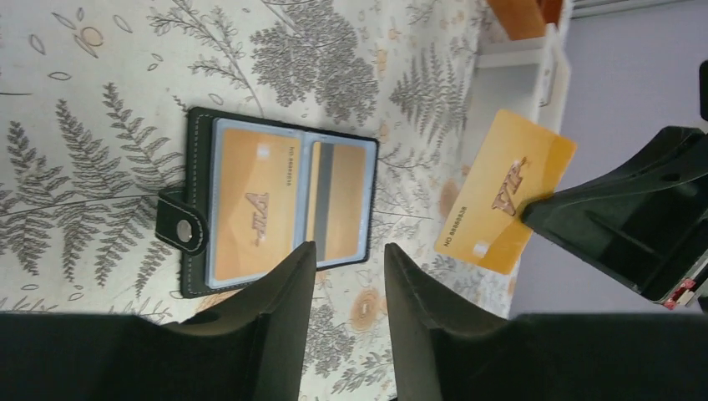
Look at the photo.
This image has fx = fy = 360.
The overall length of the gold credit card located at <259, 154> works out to 3 inches.
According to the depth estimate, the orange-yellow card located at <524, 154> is 8 inches from the camera.
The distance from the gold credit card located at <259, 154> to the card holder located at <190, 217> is 3 inches.
